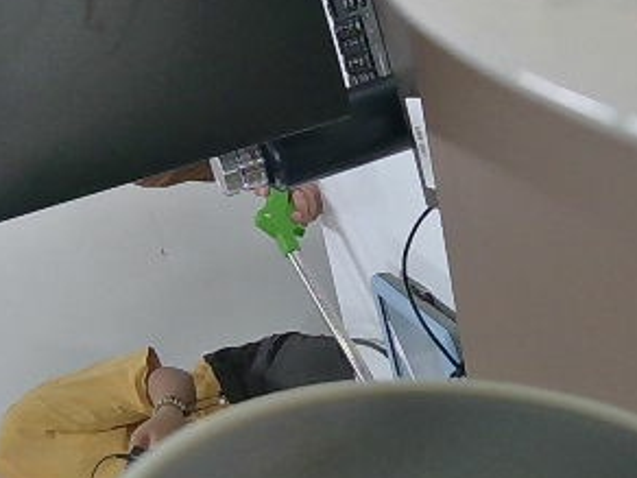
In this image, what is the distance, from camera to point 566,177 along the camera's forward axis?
1.841ft

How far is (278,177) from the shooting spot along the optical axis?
877 millimetres

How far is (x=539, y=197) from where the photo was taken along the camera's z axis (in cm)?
59.7

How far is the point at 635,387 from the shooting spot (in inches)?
22.29

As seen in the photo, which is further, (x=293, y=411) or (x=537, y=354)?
(x=537, y=354)

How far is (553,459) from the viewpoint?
0.148 m

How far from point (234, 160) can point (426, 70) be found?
0.758 feet

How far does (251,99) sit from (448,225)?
0.174 metres

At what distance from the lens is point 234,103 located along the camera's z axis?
2.426 ft

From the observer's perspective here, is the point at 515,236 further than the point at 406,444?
Yes

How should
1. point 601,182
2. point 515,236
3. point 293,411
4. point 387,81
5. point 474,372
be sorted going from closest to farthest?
point 293,411 < point 601,182 < point 515,236 < point 474,372 < point 387,81

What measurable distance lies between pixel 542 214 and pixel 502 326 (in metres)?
0.140

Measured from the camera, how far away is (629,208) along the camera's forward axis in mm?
512

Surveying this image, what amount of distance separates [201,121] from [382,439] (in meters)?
0.597

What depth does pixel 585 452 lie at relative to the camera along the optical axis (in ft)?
0.475

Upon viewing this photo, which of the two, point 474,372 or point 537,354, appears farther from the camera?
point 474,372

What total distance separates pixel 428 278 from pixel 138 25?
527 millimetres

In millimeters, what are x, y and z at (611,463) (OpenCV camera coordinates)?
(41, 32, 142)

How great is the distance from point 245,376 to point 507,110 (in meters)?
1.480

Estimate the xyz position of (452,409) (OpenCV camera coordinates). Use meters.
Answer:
(0.020, 0.026, 0.152)

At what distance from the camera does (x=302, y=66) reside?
75.6cm

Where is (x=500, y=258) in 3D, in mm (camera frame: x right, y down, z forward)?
(124, 13, 683)

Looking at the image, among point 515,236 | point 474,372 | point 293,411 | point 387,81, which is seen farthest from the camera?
point 387,81
